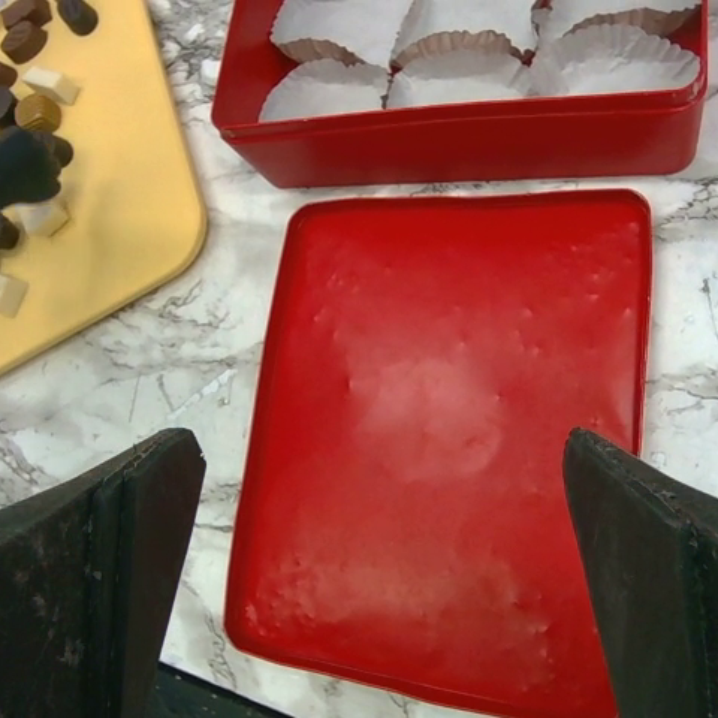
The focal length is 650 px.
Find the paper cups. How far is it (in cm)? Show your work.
Location: (340, 30)
Edges: (272, 34), (397, 34)
Span in the image = 397 − 272 = 125 px
Physical span ≈ 7.7 cm
Depth = focal length × physical span / span in the image = 650 × 7.7 / 125 = 40.0 cm
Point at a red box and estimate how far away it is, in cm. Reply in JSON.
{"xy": [465, 142], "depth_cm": 32.2}
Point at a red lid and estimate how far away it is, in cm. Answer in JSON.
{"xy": [452, 419], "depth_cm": 33.1}
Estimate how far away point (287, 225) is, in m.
0.380
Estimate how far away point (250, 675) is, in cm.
33.7
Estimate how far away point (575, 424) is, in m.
0.310
